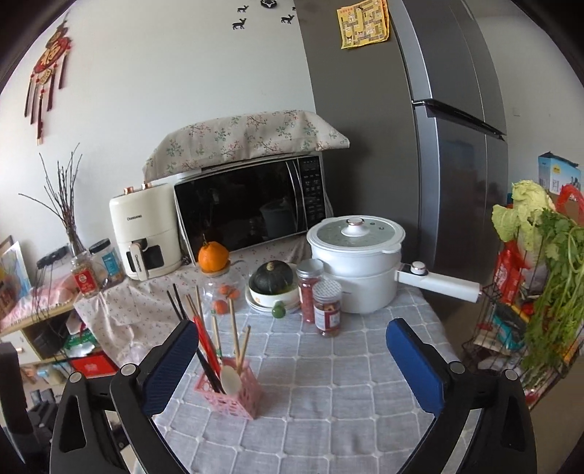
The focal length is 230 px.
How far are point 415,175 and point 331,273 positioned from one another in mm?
379

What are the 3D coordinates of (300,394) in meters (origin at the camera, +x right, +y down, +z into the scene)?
(0.012, 0.247, 0.347)

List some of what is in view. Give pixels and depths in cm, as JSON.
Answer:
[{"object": "spoon", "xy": [231, 379], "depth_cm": 24.3}, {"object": "red chopsticks", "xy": [204, 343], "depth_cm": 31.1}, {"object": "jars", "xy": [327, 308], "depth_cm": 43.1}]

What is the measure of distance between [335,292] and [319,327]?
0.10 metres

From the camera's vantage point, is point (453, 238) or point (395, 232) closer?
point (395, 232)

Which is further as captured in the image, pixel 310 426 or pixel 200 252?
pixel 200 252

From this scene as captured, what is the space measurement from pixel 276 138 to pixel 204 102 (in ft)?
1.51

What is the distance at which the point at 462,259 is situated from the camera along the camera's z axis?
25.86 inches

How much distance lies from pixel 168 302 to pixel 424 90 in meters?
0.99

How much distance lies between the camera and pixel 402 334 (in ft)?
0.30

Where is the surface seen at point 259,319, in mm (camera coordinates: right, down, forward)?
(-87, 160, 547)

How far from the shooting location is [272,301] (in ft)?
1.69

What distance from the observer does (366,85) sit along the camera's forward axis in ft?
1.80

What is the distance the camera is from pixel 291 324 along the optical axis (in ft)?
1.71

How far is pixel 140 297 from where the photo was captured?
0.62 m

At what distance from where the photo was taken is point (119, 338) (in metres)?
0.61

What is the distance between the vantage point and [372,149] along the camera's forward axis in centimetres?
65.7

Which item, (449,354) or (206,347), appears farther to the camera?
(449,354)
